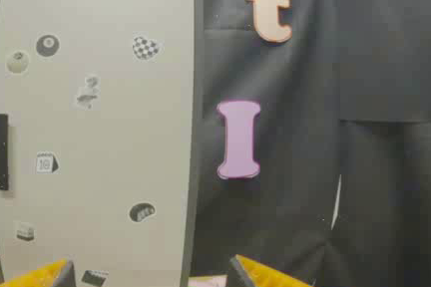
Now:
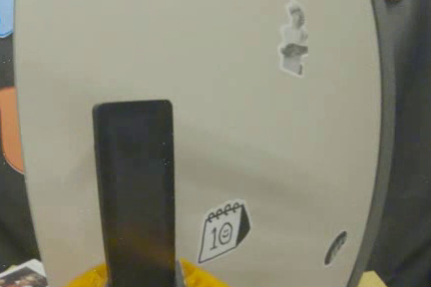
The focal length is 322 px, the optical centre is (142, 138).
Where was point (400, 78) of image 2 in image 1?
[267, 111]
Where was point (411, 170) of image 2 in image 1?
[275, 188]
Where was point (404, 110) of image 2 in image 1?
[269, 137]
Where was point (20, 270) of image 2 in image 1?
out of view
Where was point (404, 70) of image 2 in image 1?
[272, 104]
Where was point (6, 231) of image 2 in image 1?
out of view
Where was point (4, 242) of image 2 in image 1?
out of view
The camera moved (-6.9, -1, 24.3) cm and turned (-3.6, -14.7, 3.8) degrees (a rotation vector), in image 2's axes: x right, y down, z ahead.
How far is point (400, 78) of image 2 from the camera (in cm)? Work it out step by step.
In image 1: (267, 111)
Lens distortion: too large to triangulate
Depth: about 74.2 cm
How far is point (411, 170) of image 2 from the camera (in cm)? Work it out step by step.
In image 1: (275, 188)
Lens distortion: too large to triangulate
Depth: about 77.2 cm
